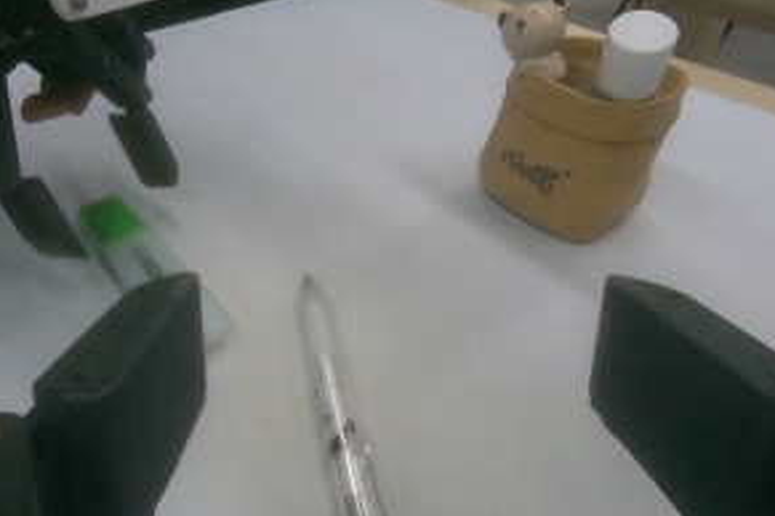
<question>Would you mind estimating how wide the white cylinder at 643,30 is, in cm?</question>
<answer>2.3</answer>
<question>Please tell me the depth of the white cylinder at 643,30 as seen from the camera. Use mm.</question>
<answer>226</answer>
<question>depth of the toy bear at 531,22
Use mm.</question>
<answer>253</answer>
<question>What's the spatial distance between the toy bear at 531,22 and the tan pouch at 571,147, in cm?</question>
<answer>5.8</answer>
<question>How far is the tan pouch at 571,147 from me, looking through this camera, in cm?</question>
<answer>26.2</answer>
